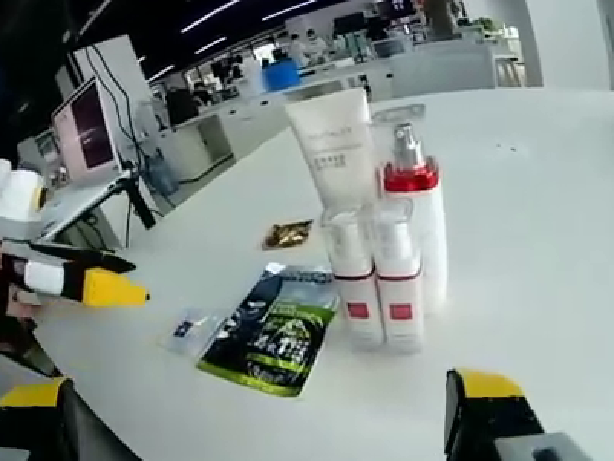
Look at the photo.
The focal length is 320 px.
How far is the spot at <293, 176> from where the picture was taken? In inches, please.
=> 25.6
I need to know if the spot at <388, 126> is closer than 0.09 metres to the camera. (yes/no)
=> no
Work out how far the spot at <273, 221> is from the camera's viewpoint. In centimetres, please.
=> 50.2
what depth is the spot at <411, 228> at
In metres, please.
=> 0.185
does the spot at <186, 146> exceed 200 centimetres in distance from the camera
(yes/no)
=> yes
